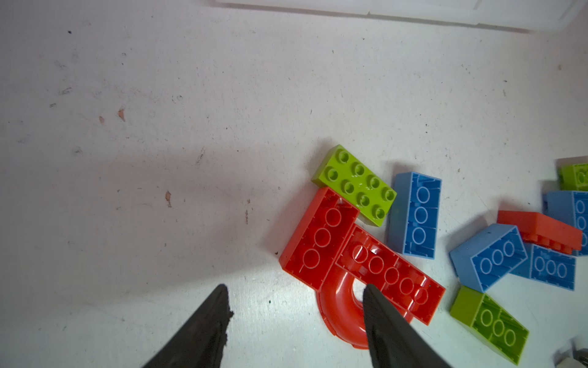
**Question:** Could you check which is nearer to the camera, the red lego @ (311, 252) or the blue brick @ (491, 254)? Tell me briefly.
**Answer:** Closer: the red lego

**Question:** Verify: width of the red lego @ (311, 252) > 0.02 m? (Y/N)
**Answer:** Y.

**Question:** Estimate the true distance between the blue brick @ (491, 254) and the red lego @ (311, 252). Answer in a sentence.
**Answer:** I'd say 0.172 m.

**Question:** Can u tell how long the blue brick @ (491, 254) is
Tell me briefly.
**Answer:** 0.070 m.

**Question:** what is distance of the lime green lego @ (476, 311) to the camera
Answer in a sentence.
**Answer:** I'd estimate 0.178 m.

